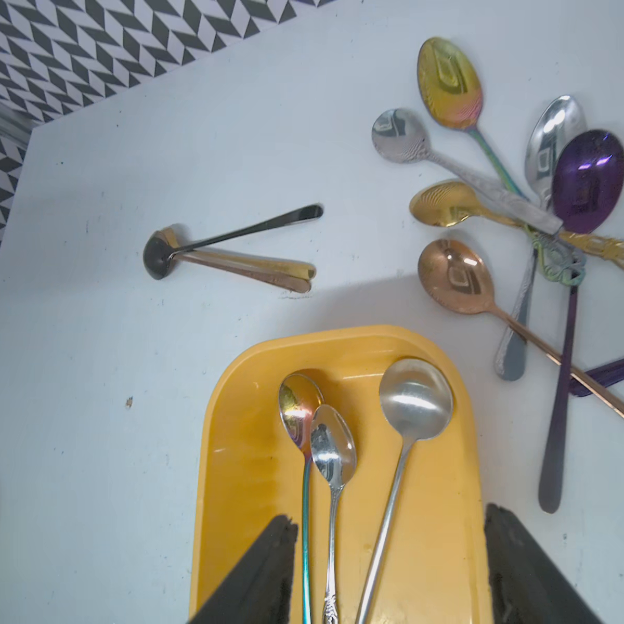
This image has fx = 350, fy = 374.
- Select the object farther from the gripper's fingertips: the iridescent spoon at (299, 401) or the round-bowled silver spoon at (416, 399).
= iridescent spoon
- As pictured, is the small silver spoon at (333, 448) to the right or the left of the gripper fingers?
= left
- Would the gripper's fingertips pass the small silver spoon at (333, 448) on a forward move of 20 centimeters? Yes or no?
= yes
